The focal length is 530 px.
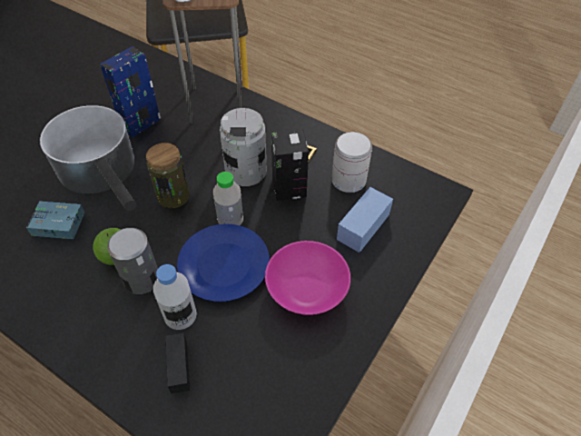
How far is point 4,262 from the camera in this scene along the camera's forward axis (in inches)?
39.52

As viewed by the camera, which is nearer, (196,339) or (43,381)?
(196,339)

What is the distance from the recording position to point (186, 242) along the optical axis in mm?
1013

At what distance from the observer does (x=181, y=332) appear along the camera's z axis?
918 millimetres

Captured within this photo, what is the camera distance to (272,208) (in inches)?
42.85

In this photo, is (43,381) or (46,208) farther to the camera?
(43,381)

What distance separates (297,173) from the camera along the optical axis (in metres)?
1.043

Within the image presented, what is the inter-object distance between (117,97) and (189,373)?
608 millimetres

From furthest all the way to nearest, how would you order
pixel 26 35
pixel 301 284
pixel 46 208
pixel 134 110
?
1. pixel 26 35
2. pixel 134 110
3. pixel 46 208
4. pixel 301 284

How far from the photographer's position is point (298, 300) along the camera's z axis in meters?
0.954

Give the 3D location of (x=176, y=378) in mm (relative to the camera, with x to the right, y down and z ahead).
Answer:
(-180, 253, 834)

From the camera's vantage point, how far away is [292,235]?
104.6cm

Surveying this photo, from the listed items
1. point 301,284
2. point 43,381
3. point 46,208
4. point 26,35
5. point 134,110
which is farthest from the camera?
point 43,381

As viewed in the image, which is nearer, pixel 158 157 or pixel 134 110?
pixel 158 157

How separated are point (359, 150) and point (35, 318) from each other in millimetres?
670

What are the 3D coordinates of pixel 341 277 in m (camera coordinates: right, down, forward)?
(0.093, 0.108, 0.959)

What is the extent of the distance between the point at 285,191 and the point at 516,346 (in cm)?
127.3

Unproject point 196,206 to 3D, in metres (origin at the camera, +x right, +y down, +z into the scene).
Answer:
(-0.194, -0.023, 1.090)

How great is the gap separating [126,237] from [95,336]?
0.601ft

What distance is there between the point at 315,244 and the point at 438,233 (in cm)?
25.9

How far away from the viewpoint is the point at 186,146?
119.6 cm

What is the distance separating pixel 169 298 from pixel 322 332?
27.1cm

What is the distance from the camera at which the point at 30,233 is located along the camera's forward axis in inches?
40.77
